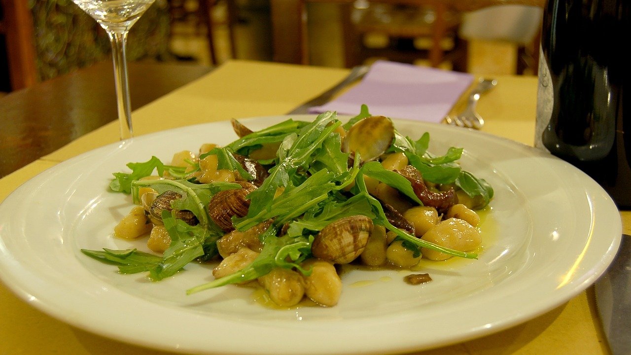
Question: For this image, is the camera closer to pixel (322, 262) or not, when compared with the purple napkin near (403, 92)? True or false?
Answer: true

Question: I need the actual distance from the wine glass stem near (121, 81) to the knife near (332, 91), not the on-screen one. Give it in mm. A rough figure will do.
Answer: 209 millimeters

Question: I'd like to know which is nearer the camera: pixel (325, 246) or the fork near (470, 109).
Answer: pixel (325, 246)

Question: Are the camera and the wine glass stem near (121, 81) more than 1000 millimeters apart? True or false?
Answer: false

Question: How far away from the viewer does pixel (223, 246) sit in mm? A rough figure will do.
Answer: 494 millimeters

Question: What's the as-the-crow-flies distance from the purple napkin near (403, 92) to the fork near (470, 109) in mm? A rough figure will do.
Answer: 69 millimeters

